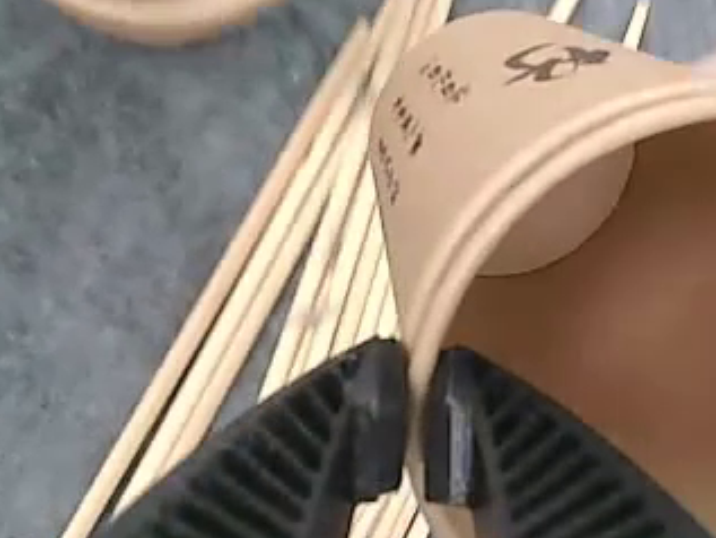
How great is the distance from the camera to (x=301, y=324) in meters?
0.29

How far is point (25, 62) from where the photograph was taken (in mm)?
276

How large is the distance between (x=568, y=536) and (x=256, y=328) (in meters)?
0.20

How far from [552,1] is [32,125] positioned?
0.497 feet

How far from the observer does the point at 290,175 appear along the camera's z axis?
28.9 cm

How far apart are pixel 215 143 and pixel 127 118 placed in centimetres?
2.4

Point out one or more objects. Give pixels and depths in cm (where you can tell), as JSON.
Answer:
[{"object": "cup", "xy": [658, 249]}, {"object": "chopsticks", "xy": [258, 319], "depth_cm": 29.0}]

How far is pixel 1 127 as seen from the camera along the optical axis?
0.907 ft

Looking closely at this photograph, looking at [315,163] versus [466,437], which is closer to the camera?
[466,437]

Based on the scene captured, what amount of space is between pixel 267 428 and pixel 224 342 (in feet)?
0.57

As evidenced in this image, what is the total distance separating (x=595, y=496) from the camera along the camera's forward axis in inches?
4.03

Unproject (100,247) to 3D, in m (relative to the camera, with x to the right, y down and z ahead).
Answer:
(-0.068, -0.006, 0.283)

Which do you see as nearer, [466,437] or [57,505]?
[466,437]

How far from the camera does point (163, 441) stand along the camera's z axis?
28.5cm

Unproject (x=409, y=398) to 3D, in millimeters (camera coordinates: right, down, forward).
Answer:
(7, 16, 128)

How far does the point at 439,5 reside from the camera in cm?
29.2

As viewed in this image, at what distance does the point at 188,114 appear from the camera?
0.28 metres
